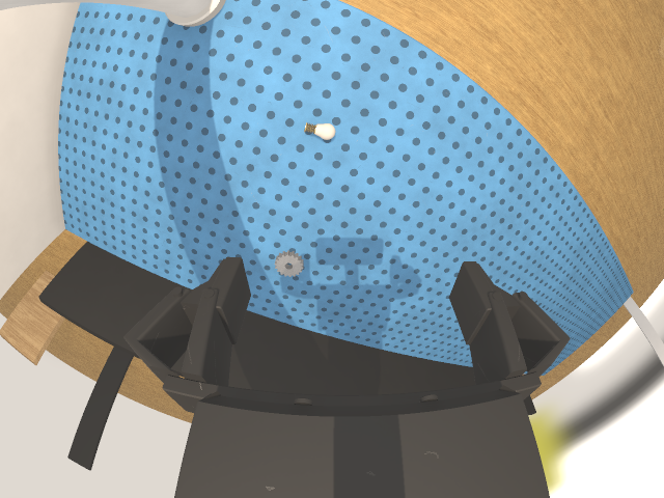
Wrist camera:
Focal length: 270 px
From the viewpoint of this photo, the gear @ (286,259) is 18.0 in away.
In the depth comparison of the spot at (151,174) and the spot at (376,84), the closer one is the spot at (376,84).
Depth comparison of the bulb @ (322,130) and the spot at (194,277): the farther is the spot at (194,277).
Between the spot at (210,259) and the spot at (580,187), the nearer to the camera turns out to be the spot at (210,259).
